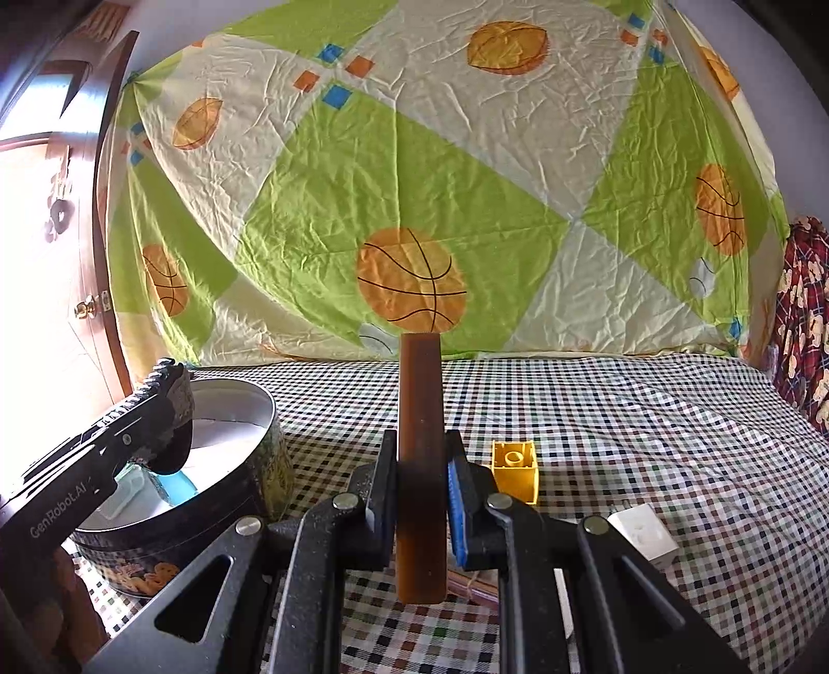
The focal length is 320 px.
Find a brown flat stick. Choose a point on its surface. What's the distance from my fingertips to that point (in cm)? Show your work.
Where the fingertips would meet: at (420, 445), depth: about 12.9 cm
Brown flat stick: at (421, 440), depth: about 10.4 cm
Forward = object depth - fingertip depth = 10.4 - 12.9 = -2.5 cm
Right of the fingertips: about 0.0 cm
Down from the fingertips: about -0.9 cm
Straight-line distance = sqrt(forward^2 + right^2 + down^2) = sqrt((-2.5)^2 + 0.0^2 + (-0.9)^2) = 2.7 cm
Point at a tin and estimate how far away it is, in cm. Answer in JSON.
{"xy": [258, 467], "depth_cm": 19.0}
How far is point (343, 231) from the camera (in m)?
0.43
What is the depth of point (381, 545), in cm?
6.7
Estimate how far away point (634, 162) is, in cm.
32.4
